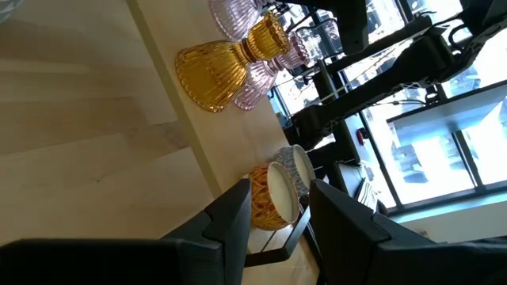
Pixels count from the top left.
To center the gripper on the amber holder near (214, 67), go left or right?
left
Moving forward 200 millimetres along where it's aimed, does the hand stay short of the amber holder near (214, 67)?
no
